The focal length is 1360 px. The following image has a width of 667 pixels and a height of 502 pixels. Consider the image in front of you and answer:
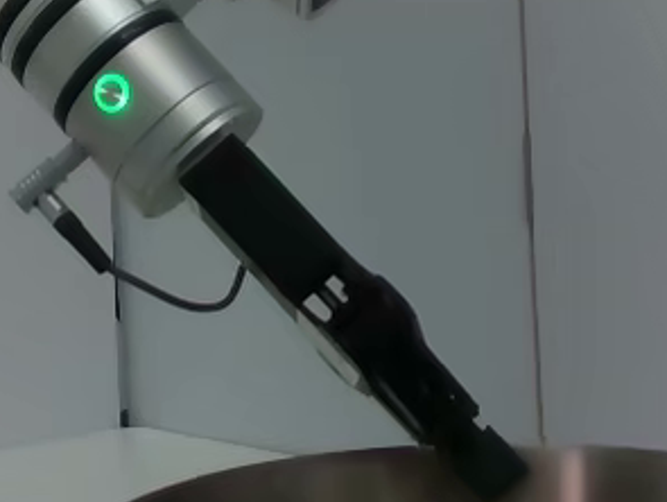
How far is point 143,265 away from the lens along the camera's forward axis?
107.0 centimetres

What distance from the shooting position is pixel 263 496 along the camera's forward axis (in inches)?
17.92

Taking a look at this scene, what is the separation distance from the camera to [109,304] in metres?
1.08

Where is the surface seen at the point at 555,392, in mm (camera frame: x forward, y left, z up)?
(764, -121, -77)

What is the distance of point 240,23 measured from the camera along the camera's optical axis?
3.143ft

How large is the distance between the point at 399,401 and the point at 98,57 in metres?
0.16

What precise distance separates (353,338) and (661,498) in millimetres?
108

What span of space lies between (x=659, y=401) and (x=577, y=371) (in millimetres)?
53

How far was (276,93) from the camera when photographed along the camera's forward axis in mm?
936

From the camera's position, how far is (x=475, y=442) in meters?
0.45

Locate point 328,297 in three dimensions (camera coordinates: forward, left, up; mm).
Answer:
(462, 1, -16)

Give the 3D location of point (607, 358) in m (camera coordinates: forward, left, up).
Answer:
(0.737, -0.143, -0.057)

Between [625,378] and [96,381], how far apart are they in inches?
19.08

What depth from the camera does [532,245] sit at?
0.77 meters

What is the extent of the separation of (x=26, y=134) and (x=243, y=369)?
247 millimetres

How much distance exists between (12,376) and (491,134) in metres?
0.44

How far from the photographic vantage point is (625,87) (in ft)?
2.35

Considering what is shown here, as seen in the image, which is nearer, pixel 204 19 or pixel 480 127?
pixel 480 127

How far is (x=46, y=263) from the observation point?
104.2 centimetres
